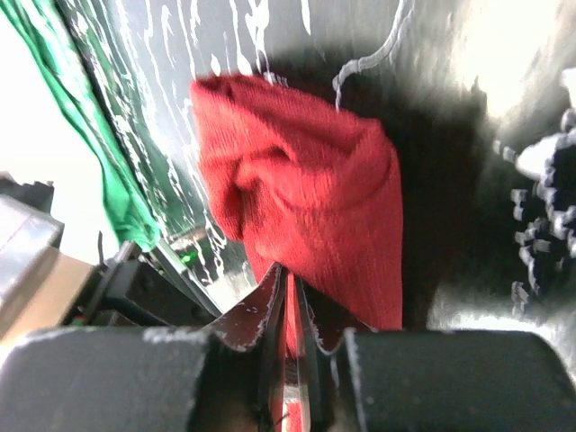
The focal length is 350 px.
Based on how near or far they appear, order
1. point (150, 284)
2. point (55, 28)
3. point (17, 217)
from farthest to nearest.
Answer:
point (55, 28) → point (150, 284) → point (17, 217)

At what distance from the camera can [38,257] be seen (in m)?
0.12

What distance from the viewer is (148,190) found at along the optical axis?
346 millimetres

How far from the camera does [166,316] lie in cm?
17.1

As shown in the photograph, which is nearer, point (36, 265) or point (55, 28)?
point (36, 265)

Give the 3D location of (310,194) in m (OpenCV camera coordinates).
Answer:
(0.005, -0.007, 0.092)

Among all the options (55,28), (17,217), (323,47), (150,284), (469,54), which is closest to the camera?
(469,54)

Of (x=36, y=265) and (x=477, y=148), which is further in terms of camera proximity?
(x=36, y=265)

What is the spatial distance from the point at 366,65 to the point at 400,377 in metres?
0.08

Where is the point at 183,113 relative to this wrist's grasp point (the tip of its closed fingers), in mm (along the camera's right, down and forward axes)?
(-57, -77, 40)

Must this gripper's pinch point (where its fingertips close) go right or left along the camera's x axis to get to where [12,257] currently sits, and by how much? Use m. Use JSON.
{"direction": "left", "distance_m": 0.091}

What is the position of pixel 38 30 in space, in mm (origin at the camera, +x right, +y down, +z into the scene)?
(-201, -150, 276)

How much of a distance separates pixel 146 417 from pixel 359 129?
0.08m

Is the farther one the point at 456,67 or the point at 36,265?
the point at 36,265

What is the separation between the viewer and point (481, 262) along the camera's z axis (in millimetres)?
89

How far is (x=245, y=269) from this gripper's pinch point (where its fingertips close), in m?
0.09

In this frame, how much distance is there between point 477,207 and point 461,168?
0.01m

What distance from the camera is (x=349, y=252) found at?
0.326ft

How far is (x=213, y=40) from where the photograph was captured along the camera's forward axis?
13.3 centimetres

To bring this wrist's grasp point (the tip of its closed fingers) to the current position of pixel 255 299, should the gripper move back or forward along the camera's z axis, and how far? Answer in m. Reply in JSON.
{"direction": "back", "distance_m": 0.052}

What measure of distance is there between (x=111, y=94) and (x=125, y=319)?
20.8 cm

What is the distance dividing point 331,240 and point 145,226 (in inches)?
13.53

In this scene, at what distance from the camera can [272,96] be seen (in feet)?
0.36

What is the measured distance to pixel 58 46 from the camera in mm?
285

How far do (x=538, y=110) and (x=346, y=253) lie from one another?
0.06m

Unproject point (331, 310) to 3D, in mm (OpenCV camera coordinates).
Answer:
(10, 23, 88)

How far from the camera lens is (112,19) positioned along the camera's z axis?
20.3 centimetres
